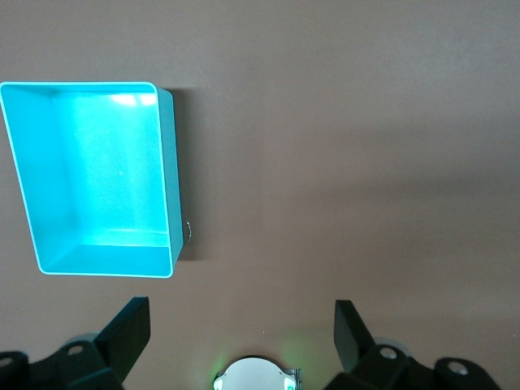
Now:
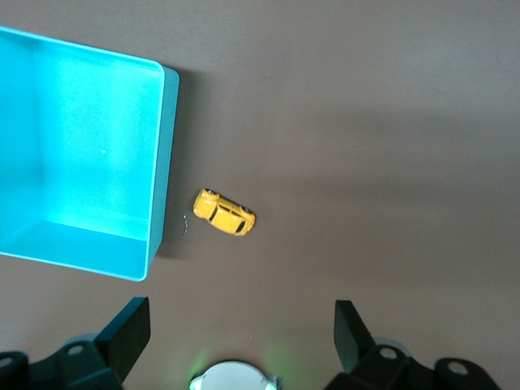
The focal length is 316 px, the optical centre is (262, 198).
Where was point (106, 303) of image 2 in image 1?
hidden
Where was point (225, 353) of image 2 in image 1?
[245, 349]
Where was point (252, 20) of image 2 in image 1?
[220, 45]
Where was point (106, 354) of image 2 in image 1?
on the gripper
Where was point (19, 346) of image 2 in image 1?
hidden
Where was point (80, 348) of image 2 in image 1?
on the gripper
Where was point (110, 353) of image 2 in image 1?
on the gripper
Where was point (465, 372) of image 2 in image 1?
on the gripper
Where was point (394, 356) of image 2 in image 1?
on the gripper
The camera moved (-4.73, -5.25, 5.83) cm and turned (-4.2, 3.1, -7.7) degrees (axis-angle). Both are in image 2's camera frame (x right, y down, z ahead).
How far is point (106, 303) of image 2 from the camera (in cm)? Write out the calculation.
In image 1: hidden, so can't triangulate
Depth by eye ≈ 63.0 cm
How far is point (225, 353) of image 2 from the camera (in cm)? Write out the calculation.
In image 1: (245, 349)
Lens distortion: small
With the camera's turn undone = (245, 349) rotated by (4.2, -3.1, 7.7) degrees = (211, 318)
Parallax in y = 318 − 353 = -35 px
Pixels from centre = 318 − 198 = 120 px
Depth = (focal length × move down − pixels from centre × move ahead) ÷ parallax = (316 × (-5.25) − 120 × 5.83) ÷ (-35) = (-1659 − 699.6) ÷ (-35) = -2358.6 ÷ (-35) = 67.4 cm
